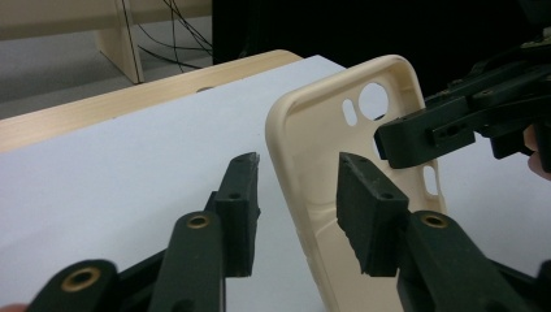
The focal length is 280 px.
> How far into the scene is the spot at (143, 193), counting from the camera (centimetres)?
From the viewpoint of this photo, the spot at (143, 193) is 27 cm away.
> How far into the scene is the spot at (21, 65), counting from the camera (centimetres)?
From the viewpoint of this photo, the spot at (21, 65) is 166 cm away.
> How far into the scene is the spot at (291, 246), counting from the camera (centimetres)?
From the viewpoint of this photo, the spot at (291, 246) is 25 cm away.
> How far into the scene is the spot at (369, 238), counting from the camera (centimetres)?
From the viewpoint of this photo, the spot at (369, 238) is 7 cm away.
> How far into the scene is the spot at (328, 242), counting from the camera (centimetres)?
From the viewpoint of this photo, the spot at (328, 242) is 12 cm away.
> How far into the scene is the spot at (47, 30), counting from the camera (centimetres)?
From the viewpoint of this photo, the spot at (47, 30) is 126 cm away.
